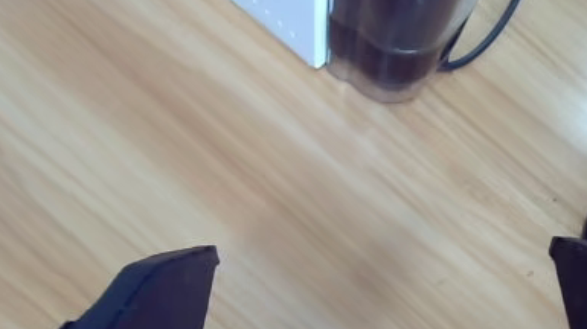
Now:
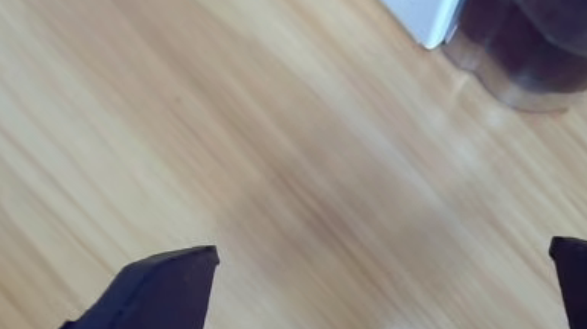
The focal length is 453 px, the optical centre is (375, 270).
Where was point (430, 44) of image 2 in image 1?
[316, 65]
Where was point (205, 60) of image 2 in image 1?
[167, 86]
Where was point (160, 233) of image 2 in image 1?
[144, 200]
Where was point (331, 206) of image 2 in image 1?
[263, 172]
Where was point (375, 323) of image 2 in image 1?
[303, 247]
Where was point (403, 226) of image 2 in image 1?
[314, 181]
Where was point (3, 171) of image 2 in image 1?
[26, 168]
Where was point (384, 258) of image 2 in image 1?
[304, 203]
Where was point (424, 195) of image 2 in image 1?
[326, 160]
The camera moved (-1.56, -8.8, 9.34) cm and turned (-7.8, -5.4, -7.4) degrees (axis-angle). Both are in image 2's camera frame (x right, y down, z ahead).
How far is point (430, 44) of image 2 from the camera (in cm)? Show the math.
Match in image 1: (316, 65)
Lens distortion: small
Without the rotation = (316, 65) rotated by (7.8, 5.4, 7.4) degrees = (389, -17)
Shift in y = -17 − 44 = -61 px
Pixels from centre = -17 − 270 = -287 px
Depth = (focal length × move down − pixels from centre × move ahead) ÷ shift = (453 × (-8.8) − (-287) × 9.34) ÷ (-61) = (-3986.4 − (-2680.58)) ÷ (-61) = -1305.82 ÷ (-61) = 21.4 cm
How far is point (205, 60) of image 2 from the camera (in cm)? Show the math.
Match in image 1: (167, 86)
Lens distortion: small
Without the rotation = (167, 86) rotated by (7.8, 5.4, 7.4) degrees = (234, -6)
Shift in y = -6 − 60 = -66 px
Pixels from centre = -6 − 270 = -276 px
Depth = (focal length × move down − pixels from centre × move ahead) ÷ shift = (453 × (-8.8) − (-276) × 9.34) ÷ (-66) = (-3986.4 − (-2577.84)) ÷ (-66) = -1408.56 ÷ (-66) = 21.3 cm
